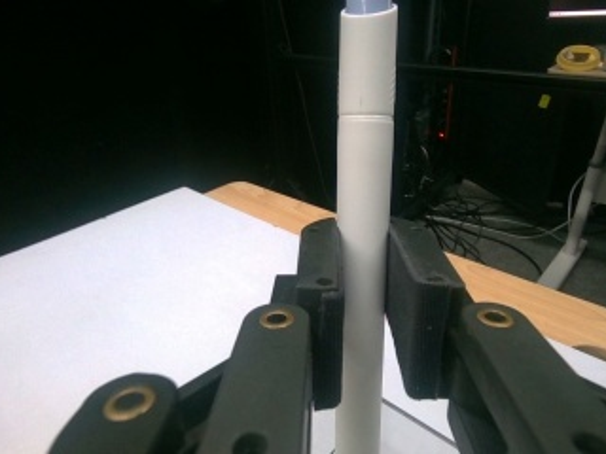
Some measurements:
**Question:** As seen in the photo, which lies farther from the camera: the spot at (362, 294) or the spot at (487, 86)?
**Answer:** spot at (487, 86)

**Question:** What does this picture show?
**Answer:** A black robotic gripper holds a white pen or marker upright over a wooden table with a white covering, with cables and a table leg in the dim background.

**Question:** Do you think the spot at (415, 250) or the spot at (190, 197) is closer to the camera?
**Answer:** spot at (415, 250)

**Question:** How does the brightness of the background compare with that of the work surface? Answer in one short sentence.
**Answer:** The background is much darker than the brightly lit work surface.

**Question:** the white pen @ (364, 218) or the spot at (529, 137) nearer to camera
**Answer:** white pen @ (364, 218)

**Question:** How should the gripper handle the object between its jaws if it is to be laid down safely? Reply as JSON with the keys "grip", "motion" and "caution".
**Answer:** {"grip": "hold the slim barrel with light, even pressure from both sides", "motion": "tilt it slowly to horizontal and lower it onto the white surface before opening the jaws", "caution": "it is round, so it may roll after release"}

